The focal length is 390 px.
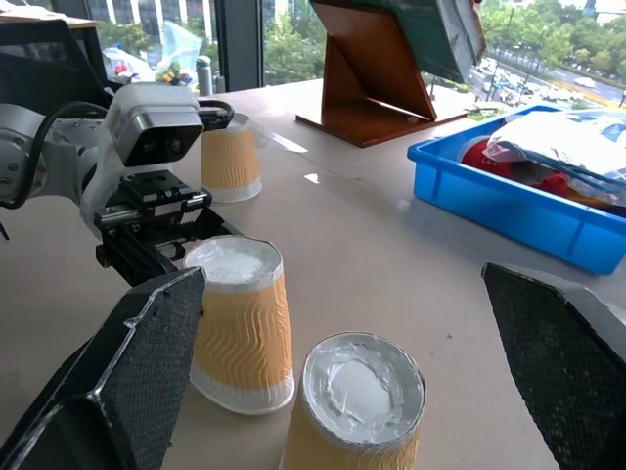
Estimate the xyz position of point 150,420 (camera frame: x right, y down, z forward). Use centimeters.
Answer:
(-2.8, 3.3, 6.8)

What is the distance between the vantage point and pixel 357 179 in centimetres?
51.7

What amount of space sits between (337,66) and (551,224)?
1.627ft

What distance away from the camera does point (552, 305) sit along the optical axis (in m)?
0.07

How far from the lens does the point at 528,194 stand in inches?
14.74

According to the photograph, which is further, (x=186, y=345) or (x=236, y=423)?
(x=236, y=423)

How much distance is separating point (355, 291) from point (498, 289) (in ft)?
0.78

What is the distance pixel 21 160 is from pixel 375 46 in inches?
20.57

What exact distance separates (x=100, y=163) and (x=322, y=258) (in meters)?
0.20

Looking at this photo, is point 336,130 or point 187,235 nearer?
point 187,235

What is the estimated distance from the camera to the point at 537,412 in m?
0.08

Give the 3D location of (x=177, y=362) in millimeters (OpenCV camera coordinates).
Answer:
(-28, 28, 83)

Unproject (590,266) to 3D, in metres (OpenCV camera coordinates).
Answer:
(0.269, 0.032, 0.366)

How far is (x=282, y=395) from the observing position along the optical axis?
234 millimetres

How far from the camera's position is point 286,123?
68.8 cm

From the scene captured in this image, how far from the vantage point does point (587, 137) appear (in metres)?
0.45

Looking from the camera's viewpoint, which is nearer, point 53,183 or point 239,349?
point 239,349

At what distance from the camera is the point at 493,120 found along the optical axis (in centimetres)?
52.6

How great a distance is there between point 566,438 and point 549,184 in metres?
0.40

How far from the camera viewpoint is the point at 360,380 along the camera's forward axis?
6.34 inches

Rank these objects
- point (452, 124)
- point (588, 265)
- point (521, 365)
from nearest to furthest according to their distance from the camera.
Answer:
point (521, 365) → point (588, 265) → point (452, 124)

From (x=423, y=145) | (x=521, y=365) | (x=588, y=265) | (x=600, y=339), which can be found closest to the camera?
(x=600, y=339)

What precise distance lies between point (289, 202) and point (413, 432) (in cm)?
33.6
